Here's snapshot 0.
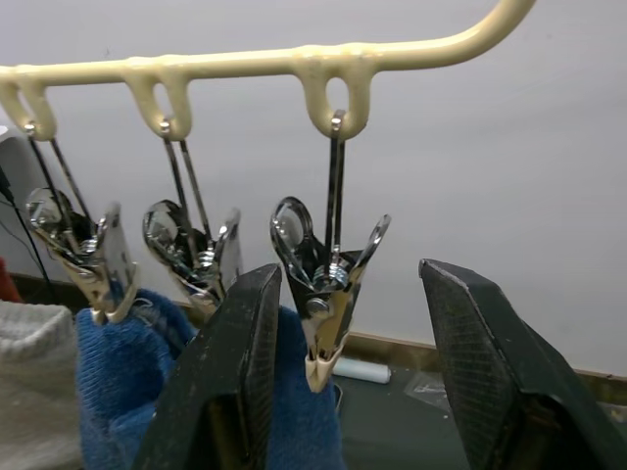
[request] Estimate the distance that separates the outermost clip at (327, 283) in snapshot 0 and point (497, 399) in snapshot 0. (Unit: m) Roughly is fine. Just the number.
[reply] 0.07
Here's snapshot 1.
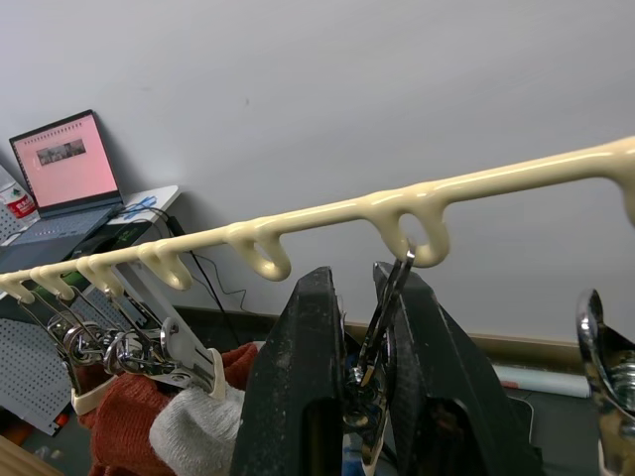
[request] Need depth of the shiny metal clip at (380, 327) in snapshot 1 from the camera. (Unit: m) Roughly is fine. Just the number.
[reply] 0.08
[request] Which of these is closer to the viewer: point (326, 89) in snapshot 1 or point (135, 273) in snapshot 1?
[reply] point (135, 273) in snapshot 1
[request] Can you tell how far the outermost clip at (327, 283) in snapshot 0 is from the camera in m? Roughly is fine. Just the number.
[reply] 0.12
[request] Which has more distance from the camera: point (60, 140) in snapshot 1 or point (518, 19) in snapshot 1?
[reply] point (60, 140) in snapshot 1
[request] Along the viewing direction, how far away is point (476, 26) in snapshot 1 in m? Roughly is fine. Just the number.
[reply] 0.56
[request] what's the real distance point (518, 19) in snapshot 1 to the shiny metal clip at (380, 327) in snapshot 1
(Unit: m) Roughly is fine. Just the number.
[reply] 0.62
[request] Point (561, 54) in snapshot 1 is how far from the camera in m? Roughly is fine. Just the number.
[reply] 0.54
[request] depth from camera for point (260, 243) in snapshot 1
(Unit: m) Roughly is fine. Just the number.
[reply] 0.10
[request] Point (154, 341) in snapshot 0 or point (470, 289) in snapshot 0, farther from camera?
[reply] point (154, 341) in snapshot 0
